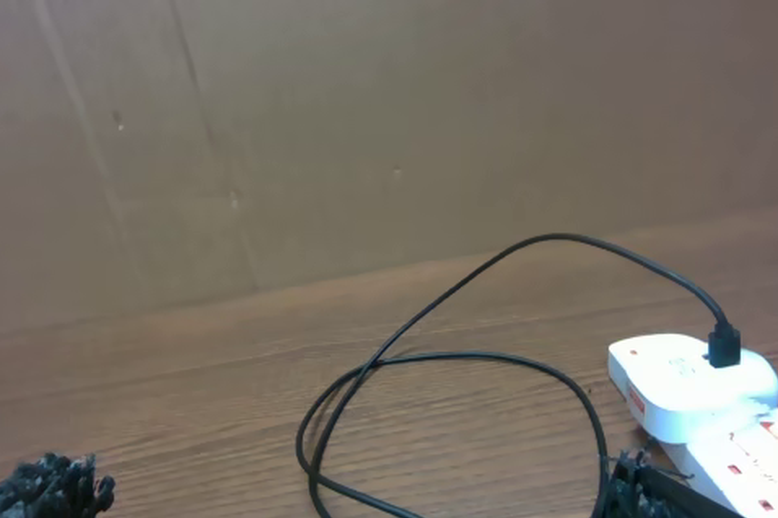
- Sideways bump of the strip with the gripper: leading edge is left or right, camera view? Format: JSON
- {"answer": "right"}
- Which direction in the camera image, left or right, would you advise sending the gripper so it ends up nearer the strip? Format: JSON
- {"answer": "right"}
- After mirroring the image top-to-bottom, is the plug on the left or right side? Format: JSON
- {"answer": "right"}
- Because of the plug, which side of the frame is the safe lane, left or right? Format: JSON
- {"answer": "left"}
